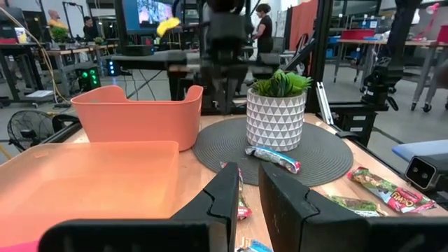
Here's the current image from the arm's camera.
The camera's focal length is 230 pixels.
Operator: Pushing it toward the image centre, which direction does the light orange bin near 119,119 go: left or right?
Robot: right
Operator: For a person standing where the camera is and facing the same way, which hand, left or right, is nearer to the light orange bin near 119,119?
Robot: left
